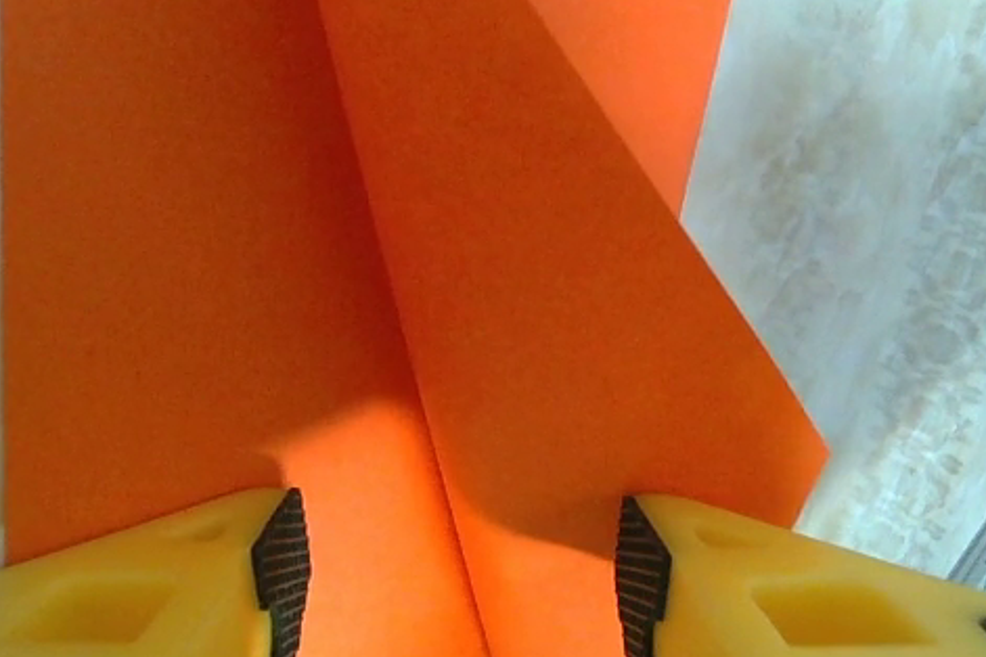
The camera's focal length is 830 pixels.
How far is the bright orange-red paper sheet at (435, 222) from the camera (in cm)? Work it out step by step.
Actual size ≈ 6.4 cm
Edge pixels: (5, 226), (675, 220)
Apparent size = √((675 − 5)² + (226 − 220)²) = 670 px
Distance = focal length × actual size / apparent size = 830 × 6.4 / 670 = 7.9 cm
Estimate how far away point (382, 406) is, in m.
0.10
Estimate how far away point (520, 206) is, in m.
0.09
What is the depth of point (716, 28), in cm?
12.9
